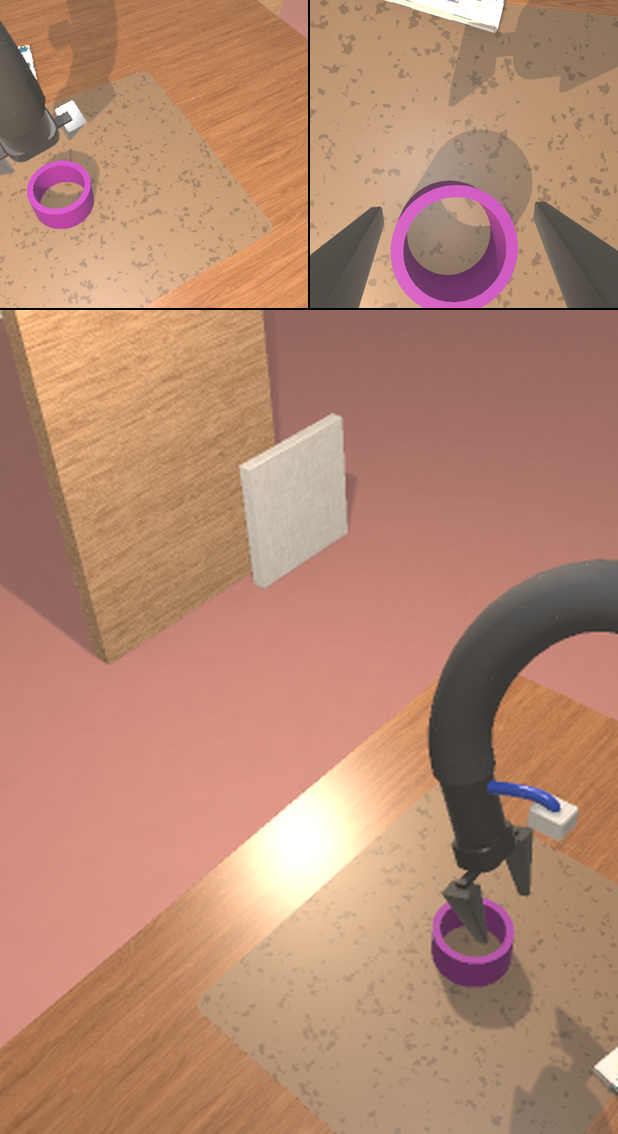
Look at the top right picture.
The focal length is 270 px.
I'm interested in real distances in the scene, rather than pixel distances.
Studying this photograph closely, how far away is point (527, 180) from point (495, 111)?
0.233 feet

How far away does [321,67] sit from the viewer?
23.4 centimetres

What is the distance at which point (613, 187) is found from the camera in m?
0.273

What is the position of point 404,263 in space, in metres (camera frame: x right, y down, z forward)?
(-0.042, 0.078, 0.194)

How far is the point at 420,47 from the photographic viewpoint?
24.8cm

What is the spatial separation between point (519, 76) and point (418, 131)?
4.25 inches

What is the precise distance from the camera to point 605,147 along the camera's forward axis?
27.3 cm

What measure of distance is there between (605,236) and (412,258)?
0.606 ft

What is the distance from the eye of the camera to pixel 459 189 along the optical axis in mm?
201

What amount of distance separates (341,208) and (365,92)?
103mm

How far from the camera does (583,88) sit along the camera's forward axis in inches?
10.67

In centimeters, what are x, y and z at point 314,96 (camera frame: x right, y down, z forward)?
(-13.0, -5.0, 23.3)

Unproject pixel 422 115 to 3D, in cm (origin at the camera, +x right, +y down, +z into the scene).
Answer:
(-3.8, -3.5, 24.6)

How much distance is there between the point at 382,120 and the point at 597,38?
0.731 ft

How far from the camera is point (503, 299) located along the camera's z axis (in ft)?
0.831

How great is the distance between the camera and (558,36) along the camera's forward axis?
0.268 meters

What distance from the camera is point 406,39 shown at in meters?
0.246
